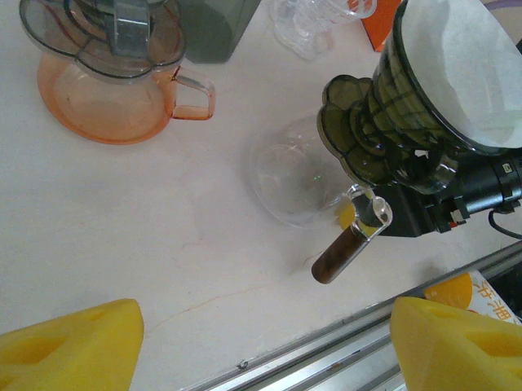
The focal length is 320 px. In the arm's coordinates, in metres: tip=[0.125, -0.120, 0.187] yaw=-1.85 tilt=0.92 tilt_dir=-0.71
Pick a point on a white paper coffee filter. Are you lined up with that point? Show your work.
White paper coffee filter: at (465, 73)
Where the gripper would land if lowered vertically: (155, 315)
Gap right in the image ≈ 0.115 m
Gap up in the image ≈ 0.120 m
Image right, in the arm's axes = (cos(yaw), sin(yaw)) = (cos(-1.85), sin(-1.85)) = (-0.276, -0.961)
Image up, in the arm's axes = (-sin(yaw), cos(yaw)) = (0.961, -0.276)
Move = gap right · image right + gap up · image up = 0.115 · (-0.276, -0.961) + 0.120 · (0.961, -0.276) = (0.084, -0.144) m
Goal = tip + move = (0.125, -0.120) + (0.084, -0.144) = (0.209, -0.264) m
Distance to move = √(0.084² + (-0.144)²) = 0.167 m
Lined up (within 0.02 m)? 0.167 ≥ 0.02, so no
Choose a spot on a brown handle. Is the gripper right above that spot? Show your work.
Brown handle: at (339, 255)
Where the gripper would land if lowered vertically: (155, 315)
Gap right in the image ≈ 0.129 m
Gap up in the image ≈ 0.044 m
Image right, in the arm's axes = (cos(yaw), sin(yaw)) = (cos(-1.85), sin(-1.85)) = (-0.276, -0.961)
Image up, in the arm's axes = (-sin(yaw), cos(yaw)) = (0.961, -0.276)
Move = gap right · image right + gap up · image up = 0.129 · (-0.276, -0.961) + 0.044 · (0.961, -0.276) = (0.007, -0.136) m
Goal = tip + move = (0.125, -0.120) + (0.007, -0.136) = (0.132, -0.256) m
Distance to move = √(0.007² + (-0.136)²) = 0.136 m
Lined up (within 0.02 m)? 0.136 ≥ 0.02, so no
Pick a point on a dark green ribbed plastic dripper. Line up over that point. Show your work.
Dark green ribbed plastic dripper: at (383, 106)
Where the gripper would land if lowered vertically: (155, 315)
Gap right in the image ≈ 0.103 m
Gap up in the image ≈ 0.124 m
Image right, in the arm's axes = (cos(yaw), sin(yaw)) = (cos(-1.85), sin(-1.85)) = (-0.276, -0.961)
Image up, in the arm's axes = (-sin(yaw), cos(yaw)) = (0.961, -0.276)
Move = gap right · image right + gap up · image up = 0.103 · (-0.276, -0.961) + 0.124 · (0.961, -0.276) = (0.091, -0.133) m
Goal = tip + move = (0.125, -0.120) + (0.091, -0.133) = (0.216, -0.253) m
Distance to move = √(0.091² + (-0.133)²) = 0.161 m
Lined up to begin with (within 0.02 m)? 0.161 ≥ 0.02, so no
